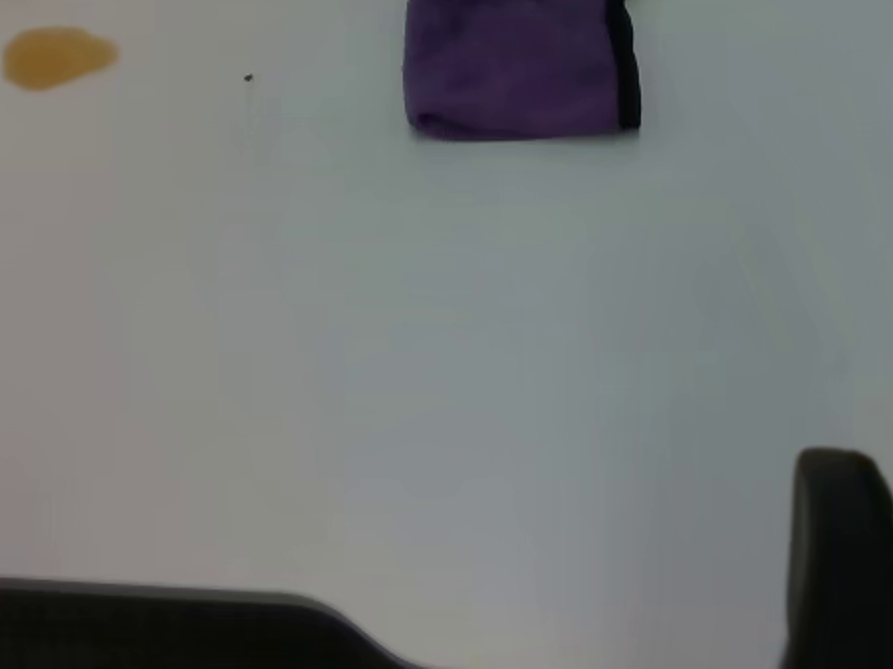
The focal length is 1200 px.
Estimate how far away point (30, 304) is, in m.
0.521
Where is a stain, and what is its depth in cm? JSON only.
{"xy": [56, 60], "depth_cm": 59.2}
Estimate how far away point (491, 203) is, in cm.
55.5
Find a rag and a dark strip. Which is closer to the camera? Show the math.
Rag: at (524, 44), depth ≈ 59.1 cm
Dark strip: at (145, 632), depth ≈ 45.0 cm
Compare the depths: 45.0 < 59.1
Closer to the camera: dark strip
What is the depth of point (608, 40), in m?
0.590
